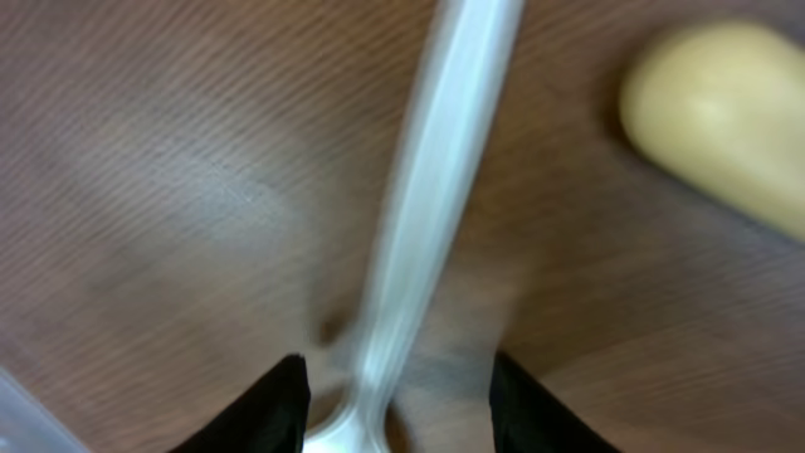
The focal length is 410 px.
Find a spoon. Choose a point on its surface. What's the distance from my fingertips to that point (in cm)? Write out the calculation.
Where the fingertips would meet: pixel (397, 375), depth ≈ 9.5 cm
Spoon: pixel (450, 111), depth ≈ 7.5 cm
Ahead = object depth - fingertip depth = 7.5 - 9.5 = -2.0 cm
Right of the fingertips ≈ 1.0 cm
Down from the fingertips ≈ -5.6 cm
Total distance = √(ahead² + right² + down²) = √((-2.0)² + 1.0² + (-5.6)²) = 6.0 cm
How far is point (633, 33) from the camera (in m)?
0.066
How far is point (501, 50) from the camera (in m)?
0.070
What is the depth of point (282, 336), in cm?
10.3
